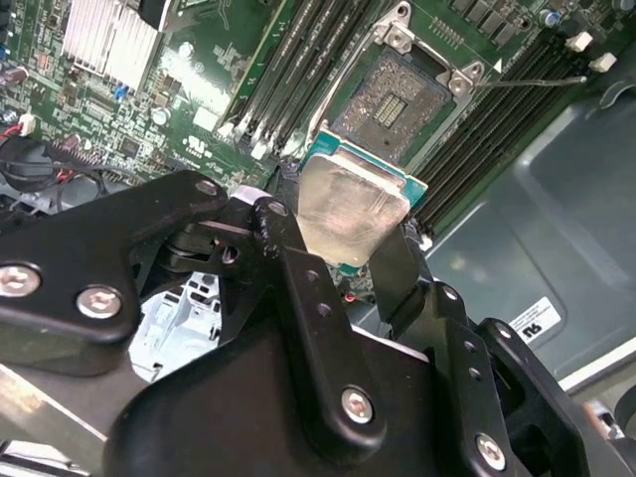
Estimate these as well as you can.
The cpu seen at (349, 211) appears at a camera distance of 5.8 in.
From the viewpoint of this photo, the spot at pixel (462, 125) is 9.8 in away.
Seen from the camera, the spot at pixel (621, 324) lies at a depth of 6.1 in.
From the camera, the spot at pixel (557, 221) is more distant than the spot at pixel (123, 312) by 6.0 in.
